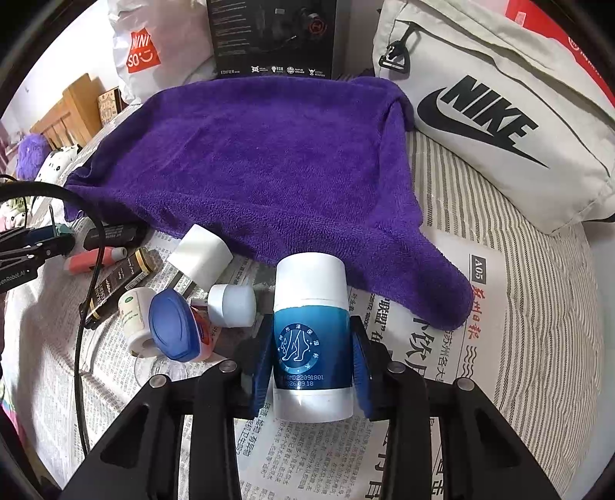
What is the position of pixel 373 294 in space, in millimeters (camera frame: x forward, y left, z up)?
(134, -36, -19)

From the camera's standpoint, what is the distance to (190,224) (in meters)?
0.131

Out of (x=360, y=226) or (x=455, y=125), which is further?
(x=455, y=125)

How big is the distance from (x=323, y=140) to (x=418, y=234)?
139 mm

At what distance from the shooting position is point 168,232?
0.150 m

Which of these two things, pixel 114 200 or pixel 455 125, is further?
pixel 455 125

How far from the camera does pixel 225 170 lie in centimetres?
17.7

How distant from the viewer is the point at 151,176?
0.179 metres

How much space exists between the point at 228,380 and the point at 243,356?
0.53 inches

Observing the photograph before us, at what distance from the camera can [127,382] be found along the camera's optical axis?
0.101 m

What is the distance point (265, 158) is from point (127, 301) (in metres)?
0.151

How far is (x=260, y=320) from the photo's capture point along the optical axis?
0.127m

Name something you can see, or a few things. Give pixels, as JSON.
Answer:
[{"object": "red-and-white bag", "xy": [150, 46]}]

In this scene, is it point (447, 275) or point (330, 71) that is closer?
point (447, 275)

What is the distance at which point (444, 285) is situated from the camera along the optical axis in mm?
107

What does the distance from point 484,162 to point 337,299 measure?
21.4 centimetres

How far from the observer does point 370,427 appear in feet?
0.323

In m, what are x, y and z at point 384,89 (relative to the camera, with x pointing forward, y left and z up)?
(0.193, -0.076, 0.183)
